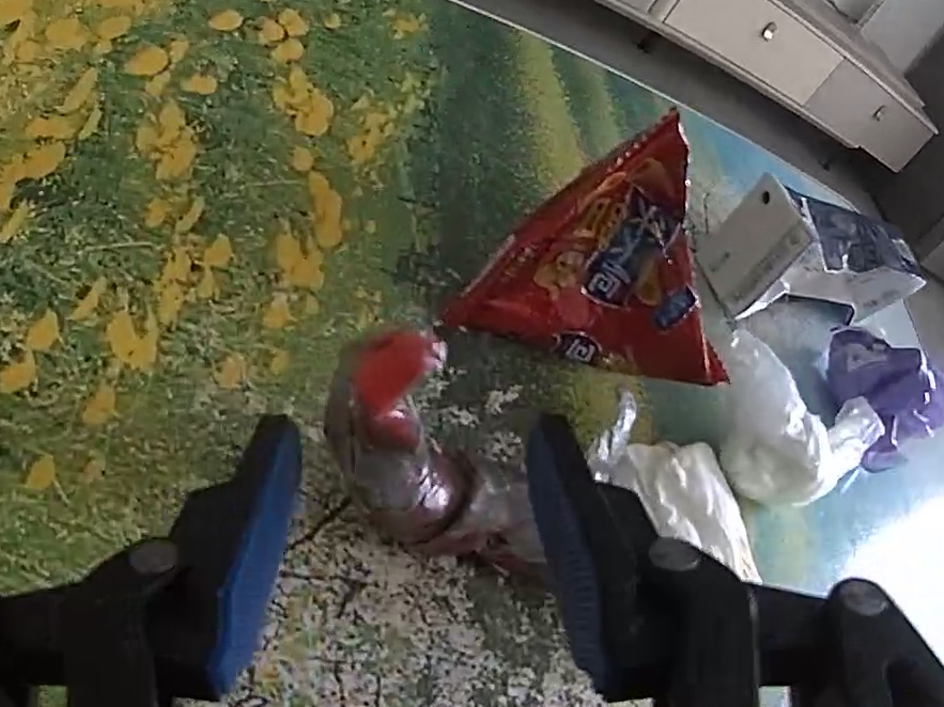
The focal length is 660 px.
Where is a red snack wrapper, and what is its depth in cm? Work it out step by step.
Pixel: (593, 279)
Endpoints: (468, 286), (688, 248)
Apparent size = sqrt((688 - 468)^2 + (286 - 248)^2) = 223 px
Physical size ≈ 6.3 cm
Distance = focal length * physical size / apparent size = 660 * 6.3 / 223 = 18.6 cm
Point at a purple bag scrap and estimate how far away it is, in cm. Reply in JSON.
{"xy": [914, 399], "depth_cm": 21.3}
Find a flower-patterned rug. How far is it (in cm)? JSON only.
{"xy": [82, 207], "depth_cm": 16.4}
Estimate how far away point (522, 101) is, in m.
0.283
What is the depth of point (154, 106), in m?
0.197
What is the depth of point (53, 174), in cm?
16.6
